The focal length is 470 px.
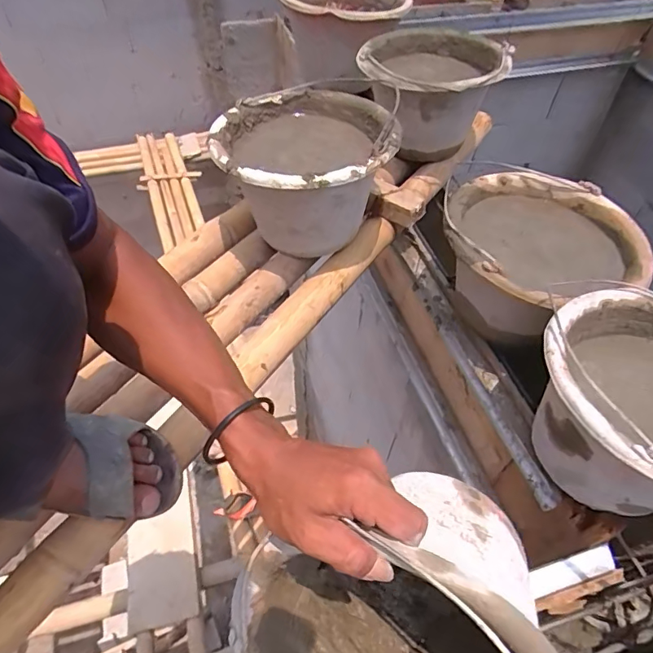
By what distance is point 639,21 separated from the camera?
1466 mm

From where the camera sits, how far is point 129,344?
35.1 centimetres

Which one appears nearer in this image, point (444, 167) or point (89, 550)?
point (89, 550)

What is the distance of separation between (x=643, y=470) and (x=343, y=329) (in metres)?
1.046

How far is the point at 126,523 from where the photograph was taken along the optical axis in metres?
0.479

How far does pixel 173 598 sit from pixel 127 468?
1604 mm

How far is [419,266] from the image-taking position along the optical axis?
0.808 metres

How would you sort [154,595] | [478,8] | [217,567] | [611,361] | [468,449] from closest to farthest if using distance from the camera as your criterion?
[611,361] → [468,449] → [478,8] → [154,595] → [217,567]

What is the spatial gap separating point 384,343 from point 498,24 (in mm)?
971

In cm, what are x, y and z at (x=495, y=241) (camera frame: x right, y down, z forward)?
(22.8, -11.5, 64.1)

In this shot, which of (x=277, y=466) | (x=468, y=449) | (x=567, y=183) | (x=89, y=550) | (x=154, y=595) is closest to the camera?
(x=277, y=466)

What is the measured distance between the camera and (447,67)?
0.872 metres

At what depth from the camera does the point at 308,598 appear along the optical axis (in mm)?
418

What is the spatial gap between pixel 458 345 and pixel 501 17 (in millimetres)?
1123

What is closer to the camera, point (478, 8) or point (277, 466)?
point (277, 466)

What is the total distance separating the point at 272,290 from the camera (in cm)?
68.1

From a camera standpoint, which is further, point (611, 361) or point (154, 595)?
point (154, 595)

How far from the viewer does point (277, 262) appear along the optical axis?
0.737m

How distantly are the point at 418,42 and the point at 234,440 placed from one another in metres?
0.817

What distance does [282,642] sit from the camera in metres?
0.415

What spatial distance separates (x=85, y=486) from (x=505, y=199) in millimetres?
640

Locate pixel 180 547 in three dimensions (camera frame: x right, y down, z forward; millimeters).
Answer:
(-574, 868, 1862)

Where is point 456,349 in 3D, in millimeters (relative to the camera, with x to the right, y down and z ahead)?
(196, 35, 716)
